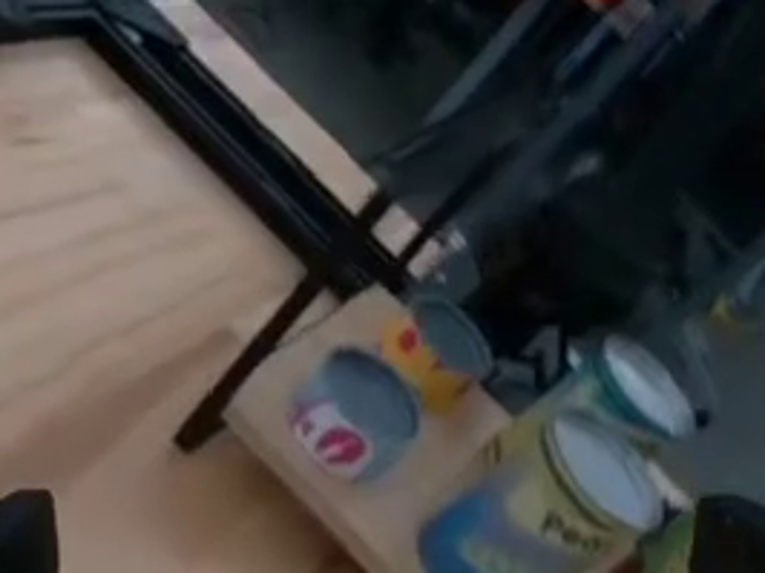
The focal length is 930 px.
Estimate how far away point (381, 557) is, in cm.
45.4
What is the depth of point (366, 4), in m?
3.493
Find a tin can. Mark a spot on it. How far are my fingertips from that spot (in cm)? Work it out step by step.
Where the fingertips would meet: at (394, 543), depth ≈ 11.0 cm
Tin can: at (432, 344), depth ≈ 54.4 cm
Forward = object depth - fingertip depth = 54.4 - 11.0 = 43.4 cm
Right of the fingertips ≈ 6.3 cm
Down from the fingertips ≈ -4.0 cm
Total distance = √(forward² + right² + down²) = √(43.4² + 6.3² + (-4.0)²) = 44.0 cm
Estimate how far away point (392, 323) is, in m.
0.568
